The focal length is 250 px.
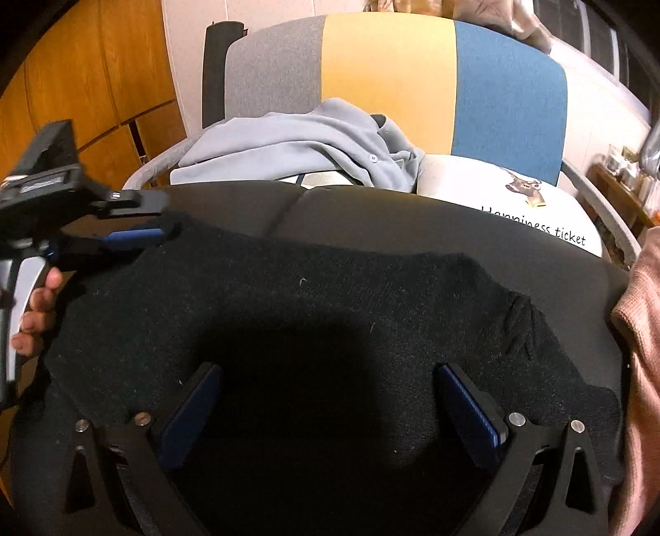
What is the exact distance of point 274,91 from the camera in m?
0.62

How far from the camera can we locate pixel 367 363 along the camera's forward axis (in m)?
0.11

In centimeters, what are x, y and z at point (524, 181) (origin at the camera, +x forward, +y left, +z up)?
(41.6, -44.9, 25.0)

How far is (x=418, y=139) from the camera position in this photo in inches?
23.41

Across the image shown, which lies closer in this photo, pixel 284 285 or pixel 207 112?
pixel 284 285

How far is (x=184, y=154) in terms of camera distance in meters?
0.59

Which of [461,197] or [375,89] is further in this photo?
[375,89]

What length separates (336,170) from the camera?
499 mm

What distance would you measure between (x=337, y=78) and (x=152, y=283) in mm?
731

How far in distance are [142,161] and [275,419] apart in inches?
51.18

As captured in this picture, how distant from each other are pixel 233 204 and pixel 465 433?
0.916ft

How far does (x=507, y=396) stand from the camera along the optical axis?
9.5 centimetres

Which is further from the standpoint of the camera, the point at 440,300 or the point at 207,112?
the point at 207,112

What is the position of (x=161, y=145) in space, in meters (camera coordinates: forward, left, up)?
(0.928, 0.847, 0.732)

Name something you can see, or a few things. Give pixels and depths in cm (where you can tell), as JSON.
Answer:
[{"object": "dark cushion", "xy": [413, 219], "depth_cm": 21.7}, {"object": "black knit garment", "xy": [330, 297], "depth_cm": 13.8}, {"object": "pink garment", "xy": [644, 330]}, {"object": "grey hoodie", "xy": [305, 149], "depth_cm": 47.8}, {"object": "white printed pillow", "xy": [528, 206], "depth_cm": 37.4}]

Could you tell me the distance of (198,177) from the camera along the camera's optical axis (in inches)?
19.61

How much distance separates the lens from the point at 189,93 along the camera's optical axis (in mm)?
889
